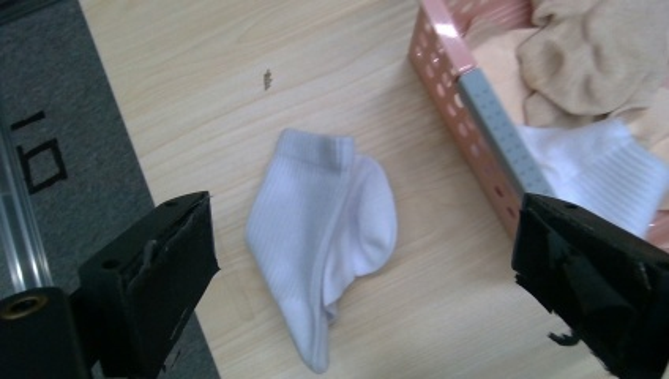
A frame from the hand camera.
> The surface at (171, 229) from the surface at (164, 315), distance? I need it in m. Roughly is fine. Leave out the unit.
0.02
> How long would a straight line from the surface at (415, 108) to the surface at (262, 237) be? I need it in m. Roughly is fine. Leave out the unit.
0.14
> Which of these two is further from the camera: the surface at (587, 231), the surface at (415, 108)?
surface at (415, 108)
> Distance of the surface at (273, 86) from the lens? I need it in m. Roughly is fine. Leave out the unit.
0.25
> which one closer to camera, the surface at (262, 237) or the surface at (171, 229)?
surface at (171, 229)
